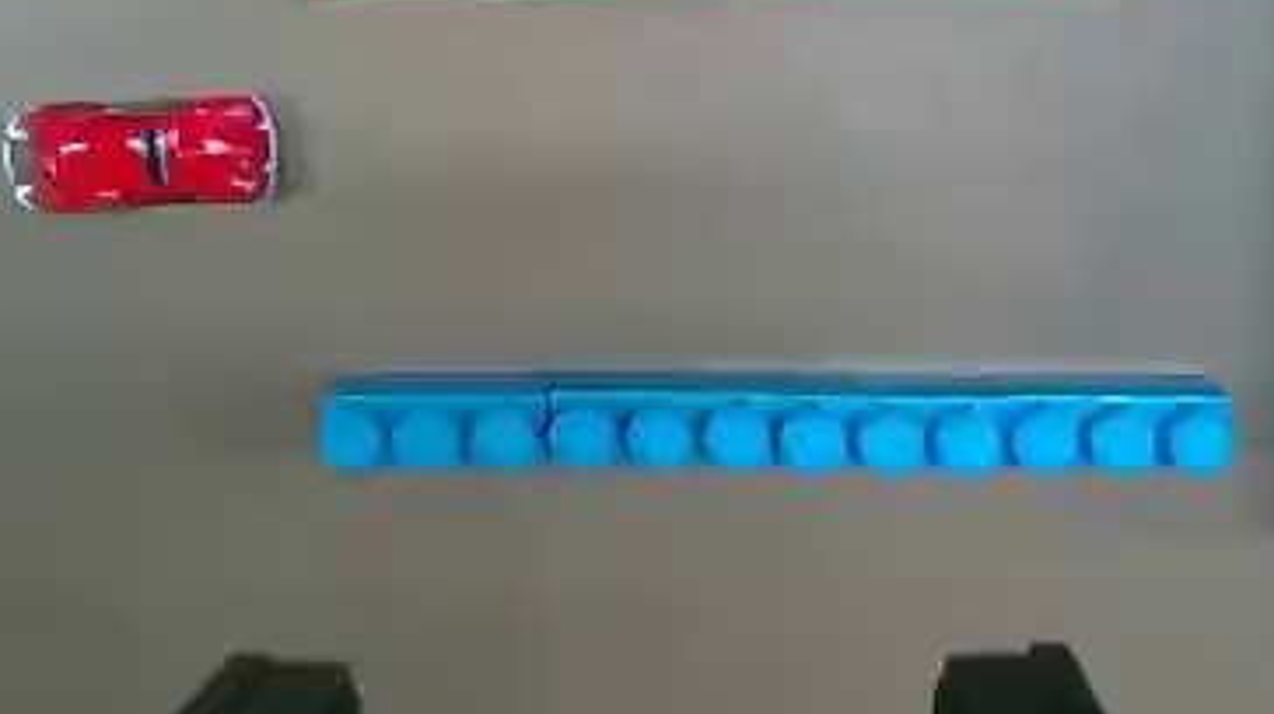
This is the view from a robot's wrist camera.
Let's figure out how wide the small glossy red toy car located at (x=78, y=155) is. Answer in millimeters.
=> Roughly 42 millimeters
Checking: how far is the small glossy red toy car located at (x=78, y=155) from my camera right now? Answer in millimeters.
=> Roughly 553 millimeters
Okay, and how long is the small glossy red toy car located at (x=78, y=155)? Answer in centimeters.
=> Roughly 12.1 centimeters
